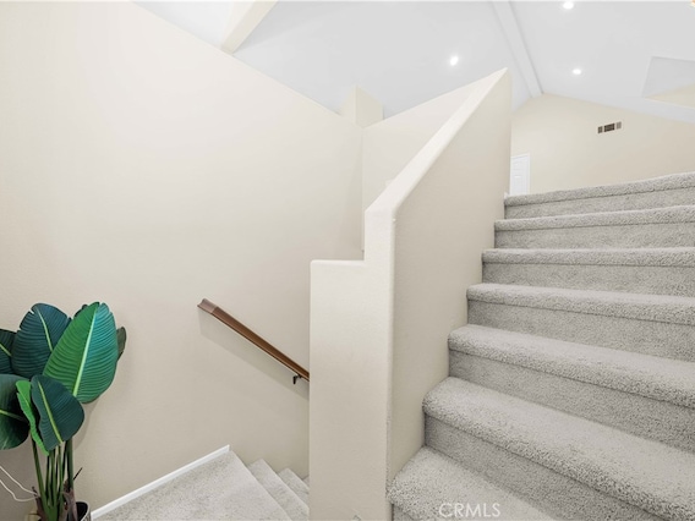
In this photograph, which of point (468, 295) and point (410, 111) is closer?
point (468, 295)

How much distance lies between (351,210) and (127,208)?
1747 mm

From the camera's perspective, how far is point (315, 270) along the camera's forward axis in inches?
47.6

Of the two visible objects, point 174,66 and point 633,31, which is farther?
point 633,31

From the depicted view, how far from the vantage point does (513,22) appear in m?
4.03

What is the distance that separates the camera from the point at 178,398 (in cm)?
186

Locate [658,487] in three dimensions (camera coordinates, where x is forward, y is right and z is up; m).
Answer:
(0.69, 0.72, -0.52)

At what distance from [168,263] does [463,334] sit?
1.67 m

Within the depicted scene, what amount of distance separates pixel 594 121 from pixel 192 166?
20.1 feet

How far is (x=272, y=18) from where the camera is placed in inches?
105

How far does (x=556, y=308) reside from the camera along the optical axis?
47.3 inches

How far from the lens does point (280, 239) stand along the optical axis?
236 cm

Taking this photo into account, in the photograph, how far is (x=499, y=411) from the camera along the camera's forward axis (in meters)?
1.01

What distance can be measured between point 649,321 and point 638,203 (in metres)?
0.90

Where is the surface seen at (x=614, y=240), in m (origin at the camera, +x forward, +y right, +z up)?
(1.43, 1.27, 0.10)

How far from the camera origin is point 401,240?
1005mm

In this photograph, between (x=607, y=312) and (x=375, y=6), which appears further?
(x=375, y=6)

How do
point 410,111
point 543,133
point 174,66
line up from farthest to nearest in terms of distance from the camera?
1. point 543,133
2. point 410,111
3. point 174,66

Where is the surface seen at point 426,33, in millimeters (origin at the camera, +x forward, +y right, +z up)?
(3666, 960, 2748)

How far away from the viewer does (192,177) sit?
6.22ft

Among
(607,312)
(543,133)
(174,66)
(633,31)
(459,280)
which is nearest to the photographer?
(607,312)

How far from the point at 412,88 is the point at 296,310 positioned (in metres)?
3.60

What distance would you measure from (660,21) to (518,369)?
4.33m
